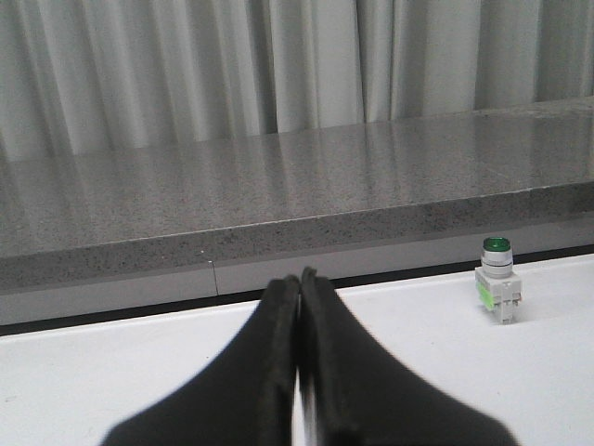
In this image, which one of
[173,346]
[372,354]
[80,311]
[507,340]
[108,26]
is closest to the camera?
[372,354]

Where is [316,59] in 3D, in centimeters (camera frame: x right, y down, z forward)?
(4.5, -33.5, 106.7)

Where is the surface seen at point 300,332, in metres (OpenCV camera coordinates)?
(0.001, 0.032, 0.111)

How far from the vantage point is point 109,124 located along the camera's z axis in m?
1.118

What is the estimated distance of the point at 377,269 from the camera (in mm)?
557

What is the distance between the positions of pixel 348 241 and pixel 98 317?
1.014 feet

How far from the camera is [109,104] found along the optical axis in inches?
43.24

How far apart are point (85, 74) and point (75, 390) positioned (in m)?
0.845

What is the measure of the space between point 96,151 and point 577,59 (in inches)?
48.09

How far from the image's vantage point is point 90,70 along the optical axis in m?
1.069

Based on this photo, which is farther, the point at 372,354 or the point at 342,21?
the point at 342,21

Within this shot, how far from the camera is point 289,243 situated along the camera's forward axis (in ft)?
1.724

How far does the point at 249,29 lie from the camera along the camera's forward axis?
1047 mm

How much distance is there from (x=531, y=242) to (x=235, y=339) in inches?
22.15

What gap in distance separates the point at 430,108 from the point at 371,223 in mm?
738

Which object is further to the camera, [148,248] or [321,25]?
[321,25]

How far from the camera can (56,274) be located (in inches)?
20.19

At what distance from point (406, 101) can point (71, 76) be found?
0.793 m

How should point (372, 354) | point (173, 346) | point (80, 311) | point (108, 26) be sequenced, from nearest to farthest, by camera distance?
point (372, 354) → point (173, 346) → point (80, 311) → point (108, 26)

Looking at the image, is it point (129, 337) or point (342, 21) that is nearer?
point (129, 337)

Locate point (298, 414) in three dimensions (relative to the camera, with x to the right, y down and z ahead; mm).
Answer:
(0, 113, 244)

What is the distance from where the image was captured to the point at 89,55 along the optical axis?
41.82 inches

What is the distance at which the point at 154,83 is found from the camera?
3.578ft
